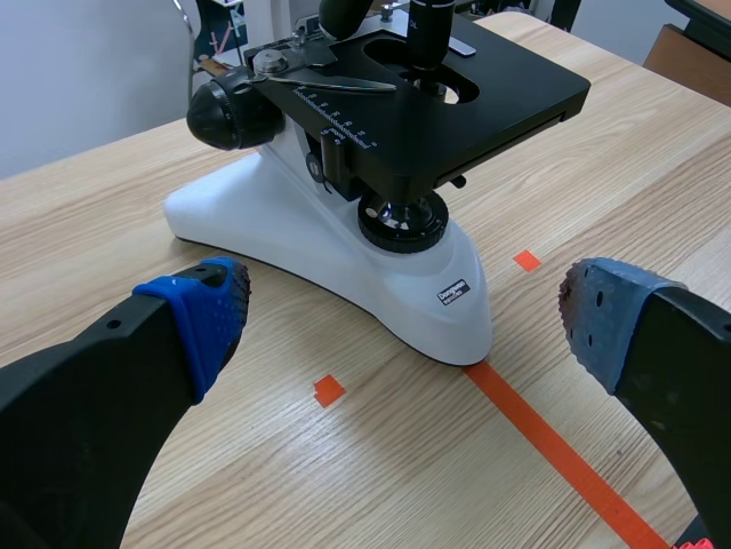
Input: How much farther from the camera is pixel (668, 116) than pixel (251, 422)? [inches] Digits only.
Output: 10.3
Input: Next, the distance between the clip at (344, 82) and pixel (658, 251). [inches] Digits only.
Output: 14.0
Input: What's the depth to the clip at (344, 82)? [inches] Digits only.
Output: 9.0
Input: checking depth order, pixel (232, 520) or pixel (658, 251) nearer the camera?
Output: pixel (232, 520)
